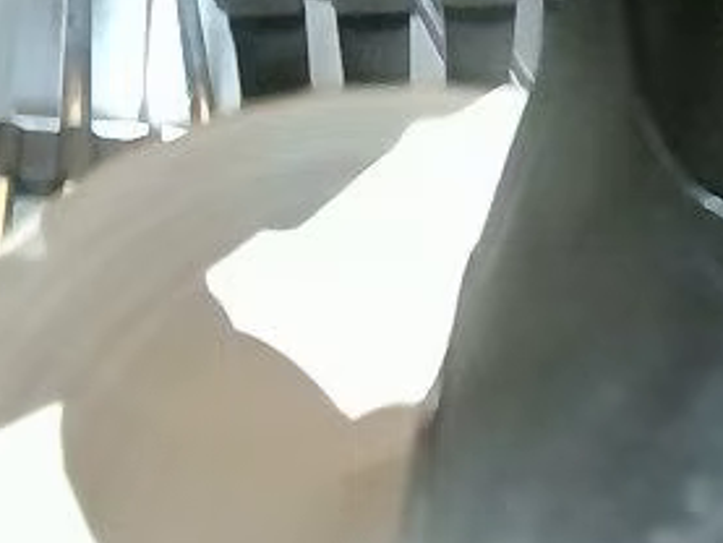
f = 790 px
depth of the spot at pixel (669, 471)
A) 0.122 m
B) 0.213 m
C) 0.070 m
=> C) 0.070 m
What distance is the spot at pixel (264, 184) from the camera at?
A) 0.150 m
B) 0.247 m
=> A) 0.150 m
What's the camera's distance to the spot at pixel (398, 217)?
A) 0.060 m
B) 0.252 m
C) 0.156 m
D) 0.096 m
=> C) 0.156 m
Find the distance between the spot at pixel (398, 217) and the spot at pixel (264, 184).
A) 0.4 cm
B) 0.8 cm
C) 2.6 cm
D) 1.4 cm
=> C) 2.6 cm
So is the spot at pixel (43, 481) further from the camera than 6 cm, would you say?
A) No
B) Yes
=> B) Yes
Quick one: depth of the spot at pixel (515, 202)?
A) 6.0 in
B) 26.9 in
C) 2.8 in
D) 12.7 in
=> C) 2.8 in
